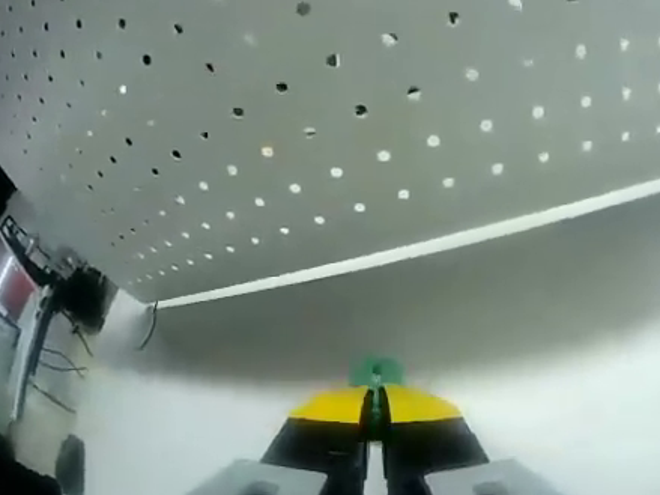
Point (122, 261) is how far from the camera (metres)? Maybe 0.270 m.
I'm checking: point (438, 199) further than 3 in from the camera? Yes
